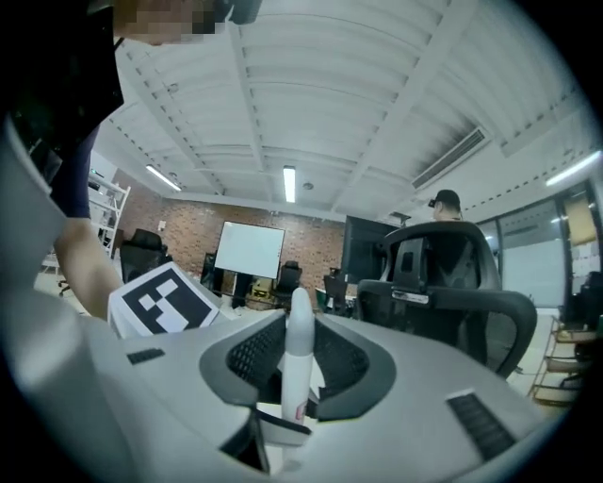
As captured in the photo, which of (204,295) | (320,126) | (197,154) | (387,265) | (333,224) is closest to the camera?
(204,295)

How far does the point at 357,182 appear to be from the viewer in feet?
8.86

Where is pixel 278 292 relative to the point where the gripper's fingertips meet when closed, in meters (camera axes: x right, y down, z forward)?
(-0.445, 1.061, 2.699)

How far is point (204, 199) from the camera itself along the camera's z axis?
3788mm

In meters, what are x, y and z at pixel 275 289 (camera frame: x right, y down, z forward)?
(-0.541, 1.099, 2.984)

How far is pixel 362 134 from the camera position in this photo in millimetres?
1628

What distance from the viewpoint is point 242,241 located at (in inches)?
98.96

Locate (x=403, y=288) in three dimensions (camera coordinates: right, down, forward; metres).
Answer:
(0.226, 0.108, 0.263)

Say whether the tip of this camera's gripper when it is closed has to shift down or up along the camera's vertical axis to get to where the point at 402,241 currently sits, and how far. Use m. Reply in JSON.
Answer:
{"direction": "up", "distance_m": 0.047}

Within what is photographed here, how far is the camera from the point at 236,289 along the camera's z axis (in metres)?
2.58

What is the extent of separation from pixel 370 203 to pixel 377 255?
248.0 cm

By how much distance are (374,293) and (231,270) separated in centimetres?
251.6

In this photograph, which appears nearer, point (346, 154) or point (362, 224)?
point (362, 224)

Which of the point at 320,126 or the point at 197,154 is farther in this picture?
the point at 197,154

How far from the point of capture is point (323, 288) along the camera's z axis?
345.2 centimetres

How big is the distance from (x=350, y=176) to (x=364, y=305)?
2623mm

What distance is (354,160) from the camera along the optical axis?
2.17 metres

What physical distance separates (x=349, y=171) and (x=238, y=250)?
2530mm

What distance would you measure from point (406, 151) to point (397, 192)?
119.7 centimetres

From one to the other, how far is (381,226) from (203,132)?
3.04 m

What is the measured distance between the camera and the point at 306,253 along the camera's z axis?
11.884ft

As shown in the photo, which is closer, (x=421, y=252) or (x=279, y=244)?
(x=421, y=252)

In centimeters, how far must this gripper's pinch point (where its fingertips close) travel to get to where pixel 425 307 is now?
29.9

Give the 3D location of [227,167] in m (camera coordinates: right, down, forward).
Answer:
(-1.608, -1.578, 2.752)

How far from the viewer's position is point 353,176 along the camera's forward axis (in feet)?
7.75

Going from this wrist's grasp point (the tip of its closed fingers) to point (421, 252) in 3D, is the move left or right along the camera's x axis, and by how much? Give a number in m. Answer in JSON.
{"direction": "right", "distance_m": 0.259}

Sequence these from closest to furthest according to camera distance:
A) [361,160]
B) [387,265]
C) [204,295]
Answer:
[204,295], [387,265], [361,160]
